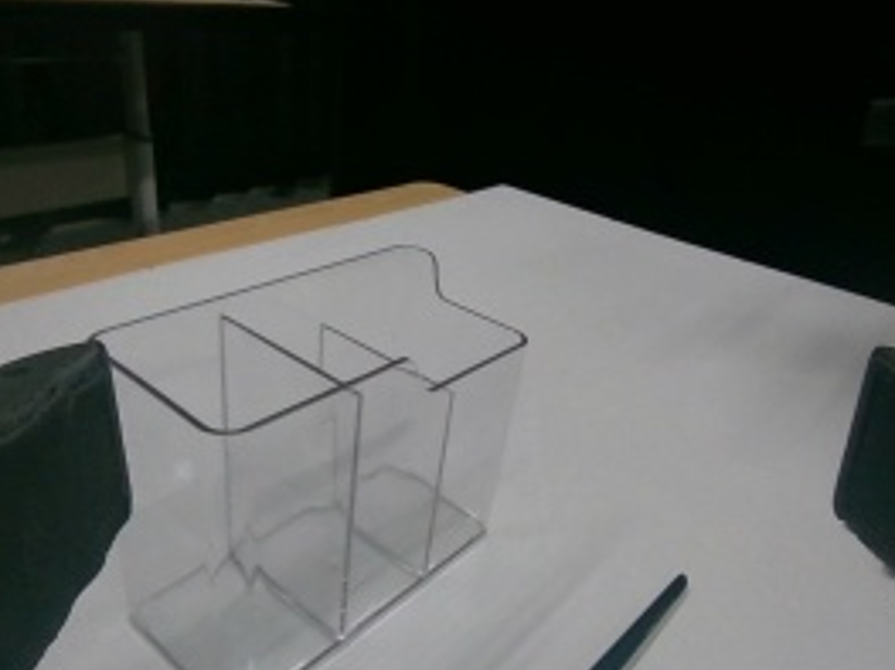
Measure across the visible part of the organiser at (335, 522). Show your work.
Real size ≈ 11.4 cm
Edges: (273, 284), (370, 621)
Apparent size = √((370 - 273)² + (621 - 284)²) = 351 px
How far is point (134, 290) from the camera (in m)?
0.449
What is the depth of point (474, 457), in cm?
25.5
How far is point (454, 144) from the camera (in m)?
1.341
